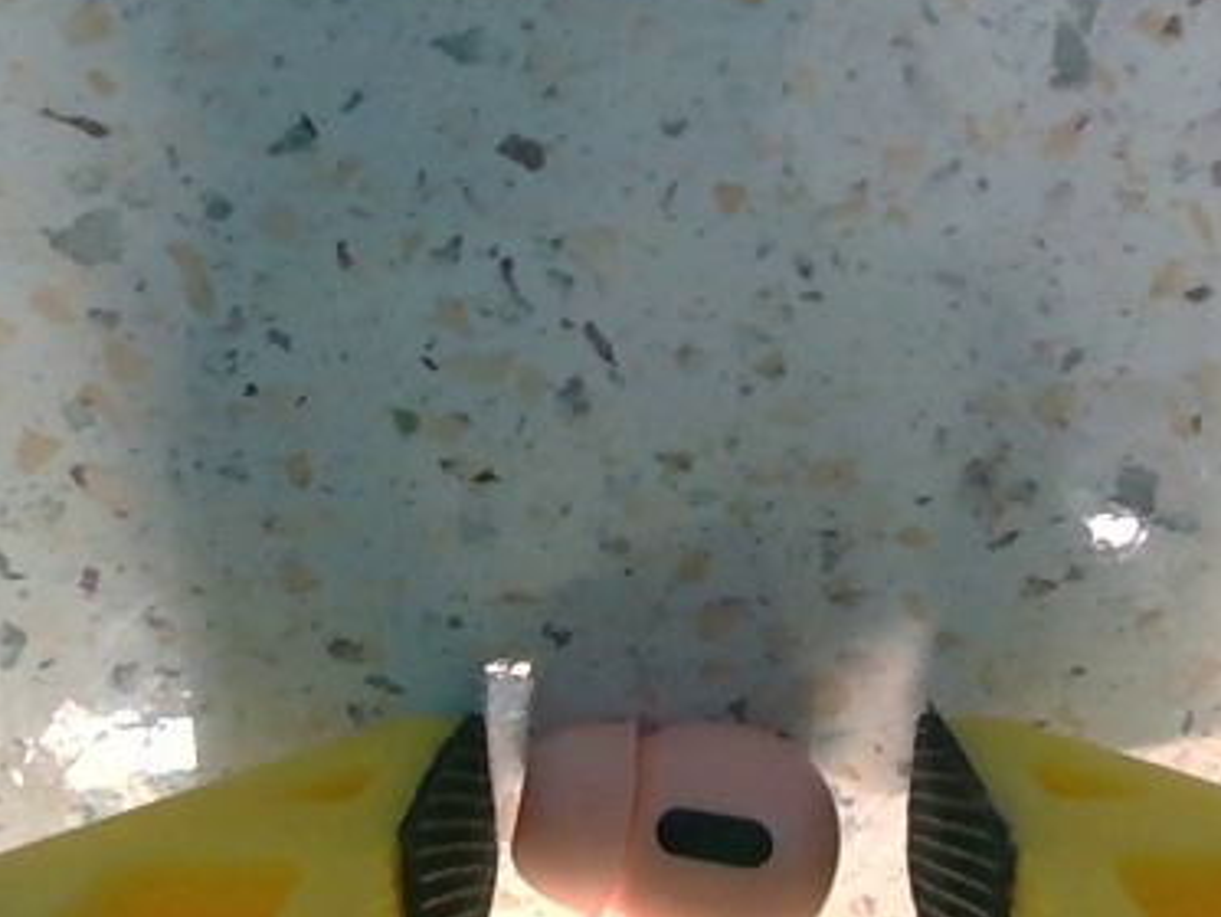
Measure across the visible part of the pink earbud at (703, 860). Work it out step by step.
Actual size ≈ 1.8 cm
Edge pixels: (588, 915), (831, 801)
Apparent size = √((831 − 588)² + (915 − 801)²) = 268 px
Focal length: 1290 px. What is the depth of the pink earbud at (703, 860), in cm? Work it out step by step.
Distance = focal length × actual size / apparent size = 1290 × 1.8 / 268 = 8.7 cm
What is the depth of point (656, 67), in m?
0.078
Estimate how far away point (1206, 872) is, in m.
0.069
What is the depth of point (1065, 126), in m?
0.082
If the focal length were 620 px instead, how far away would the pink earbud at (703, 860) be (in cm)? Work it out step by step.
Distance = focal length × actual size / apparent size = 620 × 1.8 / 268 = 4.2 cm
